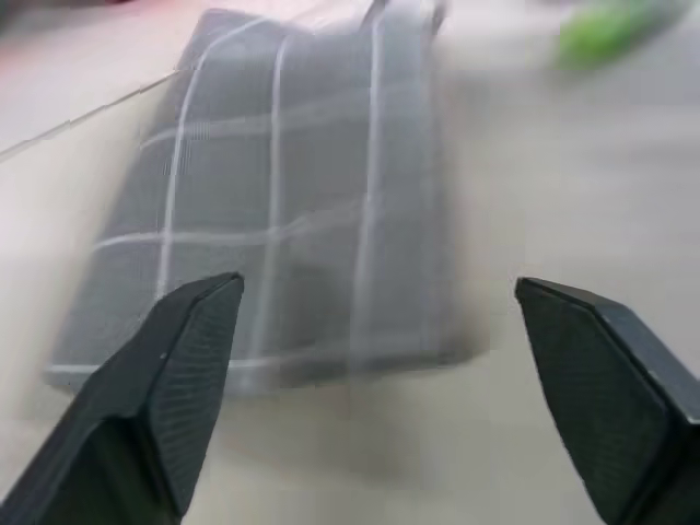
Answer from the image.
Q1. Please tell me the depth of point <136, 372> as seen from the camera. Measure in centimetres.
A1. 6.0 centimetres

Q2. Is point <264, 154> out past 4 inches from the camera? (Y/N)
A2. Y

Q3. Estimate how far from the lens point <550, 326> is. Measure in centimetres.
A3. 8.7 centimetres

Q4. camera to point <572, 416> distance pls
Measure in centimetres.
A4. 7.5 centimetres

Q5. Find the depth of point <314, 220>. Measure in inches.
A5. 5.3 inches

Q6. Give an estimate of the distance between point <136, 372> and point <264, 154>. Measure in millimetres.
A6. 104 millimetres

